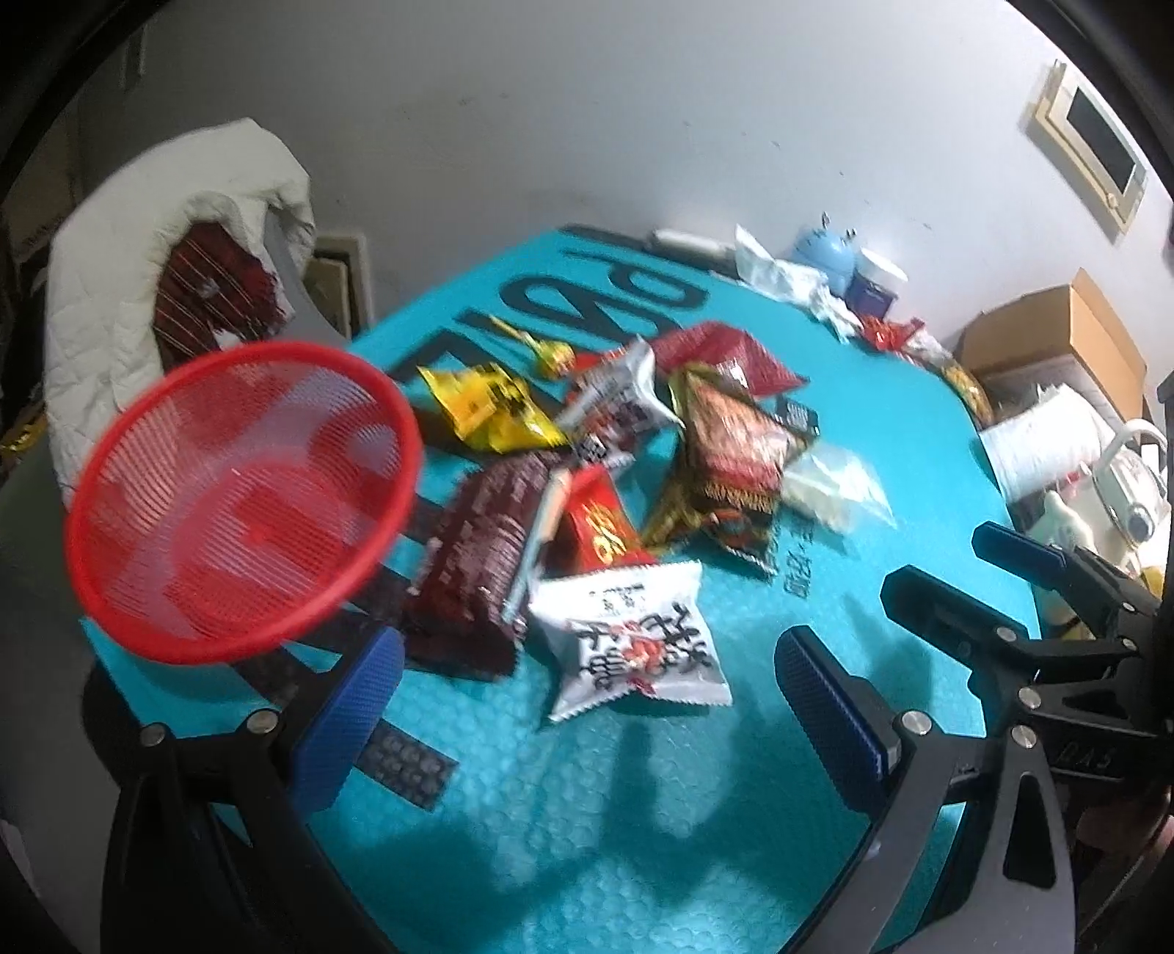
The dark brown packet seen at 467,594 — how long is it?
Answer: About 0.097 m.
